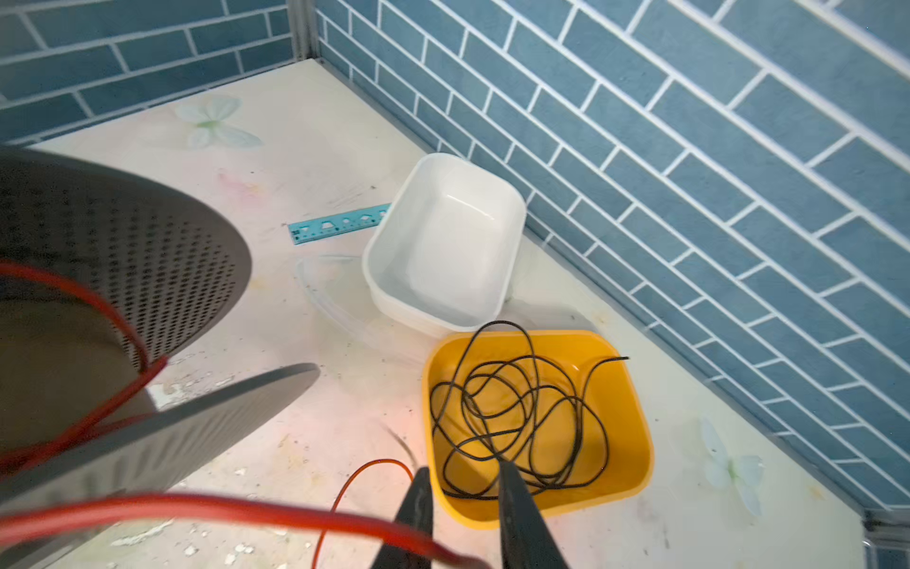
The side offset from the fingertips to the white tub seen at column 443, row 246 works out to 2.2 cm to the left.
The axial distance from the jaws to the white tub seen at column 443, row 246 is 38.4 cm.
